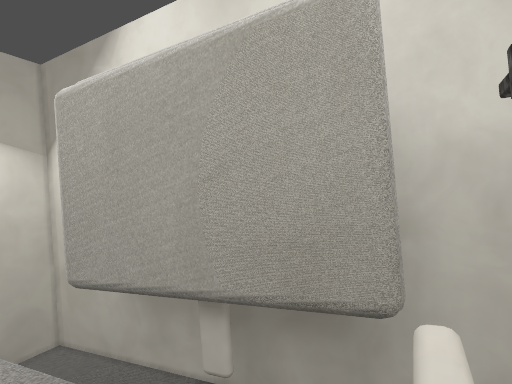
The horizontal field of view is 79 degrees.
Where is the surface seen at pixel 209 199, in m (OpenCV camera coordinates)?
(-0.157, 0.025, 1.039)

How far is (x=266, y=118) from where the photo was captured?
936 millimetres

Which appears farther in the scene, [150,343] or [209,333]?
[150,343]

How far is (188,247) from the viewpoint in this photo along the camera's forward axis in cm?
108.4

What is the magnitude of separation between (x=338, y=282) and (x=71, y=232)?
118.9 cm

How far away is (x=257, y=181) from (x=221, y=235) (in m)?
0.222

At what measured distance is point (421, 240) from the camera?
1.358 metres

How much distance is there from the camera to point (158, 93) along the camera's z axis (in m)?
1.134

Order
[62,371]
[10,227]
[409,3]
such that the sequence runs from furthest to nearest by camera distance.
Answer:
[10,227], [62,371], [409,3]

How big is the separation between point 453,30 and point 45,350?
3.437 meters

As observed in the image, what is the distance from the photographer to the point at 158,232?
114.7cm

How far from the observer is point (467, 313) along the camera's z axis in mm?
1286

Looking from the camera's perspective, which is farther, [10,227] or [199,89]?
[10,227]

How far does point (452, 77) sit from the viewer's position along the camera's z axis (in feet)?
4.245

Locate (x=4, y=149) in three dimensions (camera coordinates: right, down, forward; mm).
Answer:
(-1933, -327, 2371)

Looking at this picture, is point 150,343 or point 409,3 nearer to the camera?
point 409,3

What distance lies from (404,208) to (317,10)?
92.8 centimetres

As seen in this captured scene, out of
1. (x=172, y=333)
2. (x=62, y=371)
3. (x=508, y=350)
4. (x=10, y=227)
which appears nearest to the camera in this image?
(x=508, y=350)

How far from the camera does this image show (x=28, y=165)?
251.0cm

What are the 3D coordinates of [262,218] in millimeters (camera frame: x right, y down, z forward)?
(20, 82, 949)

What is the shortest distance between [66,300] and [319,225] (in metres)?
2.557

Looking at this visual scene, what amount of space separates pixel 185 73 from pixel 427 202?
44.37 inches

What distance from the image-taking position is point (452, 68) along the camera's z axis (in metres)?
1.293
